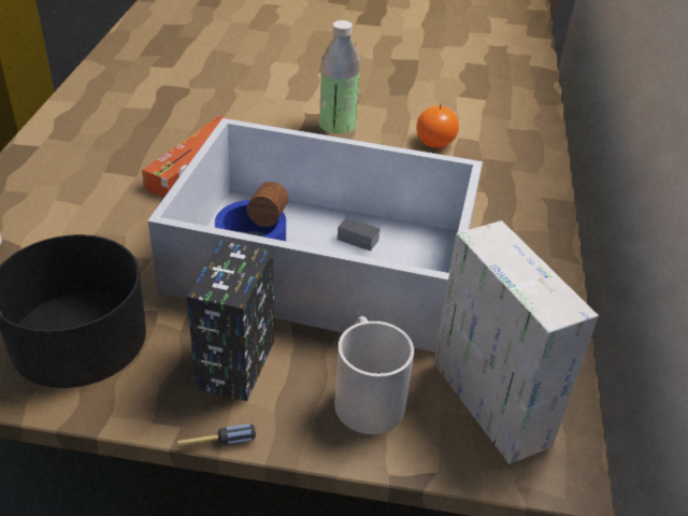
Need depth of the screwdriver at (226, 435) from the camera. 856 millimetres.
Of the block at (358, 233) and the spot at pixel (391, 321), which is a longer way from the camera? The block at (358, 233).
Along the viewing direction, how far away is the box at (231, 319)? 835 millimetres.
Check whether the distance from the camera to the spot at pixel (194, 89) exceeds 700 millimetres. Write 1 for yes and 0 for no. 1
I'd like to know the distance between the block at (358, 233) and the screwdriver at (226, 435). 379 millimetres.
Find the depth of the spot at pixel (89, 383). 920 millimetres.
